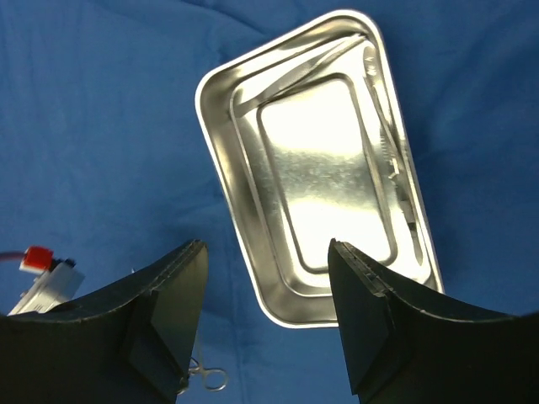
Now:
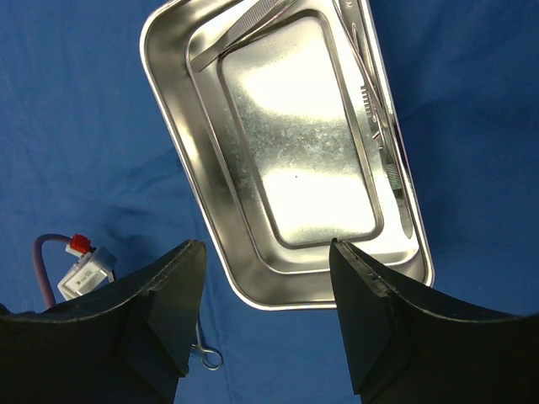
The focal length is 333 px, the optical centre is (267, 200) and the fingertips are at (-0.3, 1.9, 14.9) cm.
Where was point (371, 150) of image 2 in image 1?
[388, 188]
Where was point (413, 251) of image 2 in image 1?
[425, 276]
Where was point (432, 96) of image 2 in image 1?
[440, 147]
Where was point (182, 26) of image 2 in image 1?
[229, 81]
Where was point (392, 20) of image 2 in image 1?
[408, 85]
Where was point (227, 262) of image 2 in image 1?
[258, 283]
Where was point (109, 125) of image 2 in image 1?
[153, 159]
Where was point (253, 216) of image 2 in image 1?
[281, 243]
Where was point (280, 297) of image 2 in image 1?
[303, 317]
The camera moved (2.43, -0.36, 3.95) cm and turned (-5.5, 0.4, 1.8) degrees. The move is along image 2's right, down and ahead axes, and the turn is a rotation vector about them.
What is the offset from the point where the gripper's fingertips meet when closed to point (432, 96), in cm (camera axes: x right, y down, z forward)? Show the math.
In image 1: (440, 147)
Lens distortion: small, but the shift is too small to rely on once the turn is undone
Depth ≈ 20.7 cm
Right of the camera ≈ 10.4 cm
Down from the camera ≈ -6.6 cm
Offset = (right, down, depth) − fingertips = (10.4, -6.6, 20.7) − (-0.3, 1.9, 14.9) = (10.7, -8.5, 5.8) cm
Between the fingers? no
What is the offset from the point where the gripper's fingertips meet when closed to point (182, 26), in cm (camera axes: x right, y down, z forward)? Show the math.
In image 1: (229, 81)
Lens distortion: small
Corrected for the turn = (229, 81) rotated by (5.5, -0.4, -1.8) degrees = (221, 45)
Shift in x = 221 − 182 = 39 px
Pixels from centre = 221 − 267 = -46 px
Depth = (focal length × move right − pixels from centre × move ahead) / shift = (333 × 2.43 − (-46) × 3.95) / 39 = (809.19 − (-181.7)) / 39 = 990.89 / 39 = 25.4 cm
Right of the camera ≈ -6.6 cm
Down from the camera ≈ -13.5 cm
Offset = (right, down, depth) − fingertips = (-6.6, -13.5, 25.4) − (-0.3, 1.9, 14.9) = (-6.3, -15.4, 10.5) cm
Between the fingers? no
